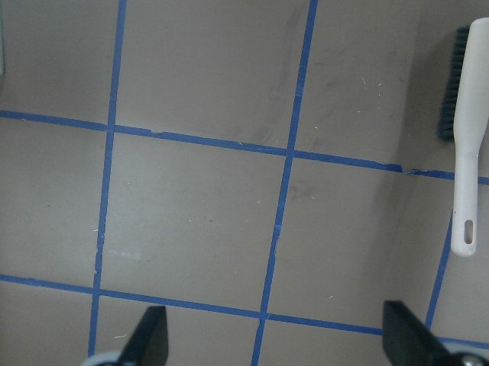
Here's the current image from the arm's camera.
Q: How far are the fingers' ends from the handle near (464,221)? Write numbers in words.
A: thirty-four centimetres
